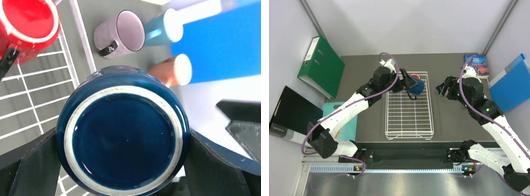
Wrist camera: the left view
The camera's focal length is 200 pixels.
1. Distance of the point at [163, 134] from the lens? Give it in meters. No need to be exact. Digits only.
0.12
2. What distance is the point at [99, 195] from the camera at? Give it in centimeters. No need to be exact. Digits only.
12
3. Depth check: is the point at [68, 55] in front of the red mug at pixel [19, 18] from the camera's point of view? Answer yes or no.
No
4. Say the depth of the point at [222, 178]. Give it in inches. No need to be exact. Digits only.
3
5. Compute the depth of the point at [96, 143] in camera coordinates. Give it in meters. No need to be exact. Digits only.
0.12
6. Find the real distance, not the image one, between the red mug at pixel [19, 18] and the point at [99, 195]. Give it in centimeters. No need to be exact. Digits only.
21
